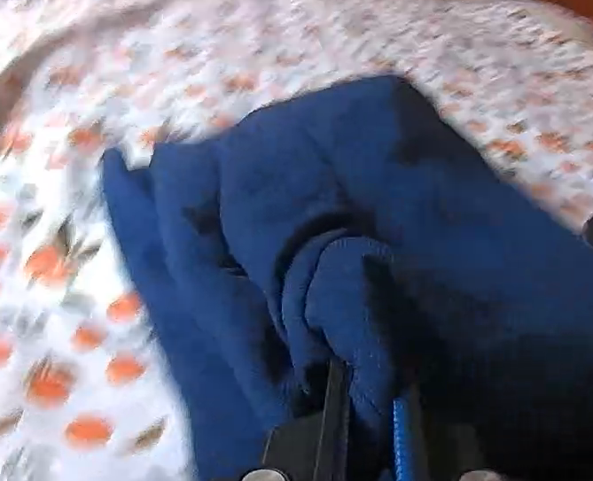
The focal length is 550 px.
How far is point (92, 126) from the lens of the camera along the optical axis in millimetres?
482

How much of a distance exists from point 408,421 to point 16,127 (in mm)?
488

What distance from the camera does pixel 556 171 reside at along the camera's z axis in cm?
49.7

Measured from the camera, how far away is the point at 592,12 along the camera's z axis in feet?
4.104

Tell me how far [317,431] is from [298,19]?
0.903 m

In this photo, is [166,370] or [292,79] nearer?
[166,370]

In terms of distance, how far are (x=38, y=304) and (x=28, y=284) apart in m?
0.025

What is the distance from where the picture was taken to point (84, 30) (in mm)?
696

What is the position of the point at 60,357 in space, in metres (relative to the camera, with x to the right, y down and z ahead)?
(-0.120, 0.058, 0.252)

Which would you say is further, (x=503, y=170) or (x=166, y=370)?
(x=503, y=170)

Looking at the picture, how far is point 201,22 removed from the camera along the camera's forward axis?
2.719 ft

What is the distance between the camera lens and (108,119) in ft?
1.640

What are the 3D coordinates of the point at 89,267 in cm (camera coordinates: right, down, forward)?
(-13.0, 1.6, 32.6)

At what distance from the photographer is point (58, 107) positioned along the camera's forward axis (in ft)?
1.671

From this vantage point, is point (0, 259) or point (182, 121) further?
point (182, 121)

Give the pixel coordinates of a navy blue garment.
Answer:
(483, 266)

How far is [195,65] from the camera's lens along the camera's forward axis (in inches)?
25.54

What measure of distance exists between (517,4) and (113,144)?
1035mm
